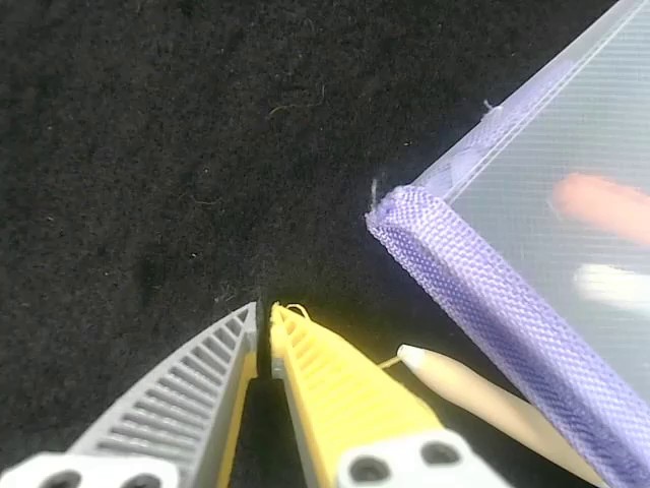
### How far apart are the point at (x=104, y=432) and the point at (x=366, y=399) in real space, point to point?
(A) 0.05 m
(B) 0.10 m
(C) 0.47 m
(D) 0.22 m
A

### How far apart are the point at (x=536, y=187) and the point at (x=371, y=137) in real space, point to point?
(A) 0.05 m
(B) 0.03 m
A

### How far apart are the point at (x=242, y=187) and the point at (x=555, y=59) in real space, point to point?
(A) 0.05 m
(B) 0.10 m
B

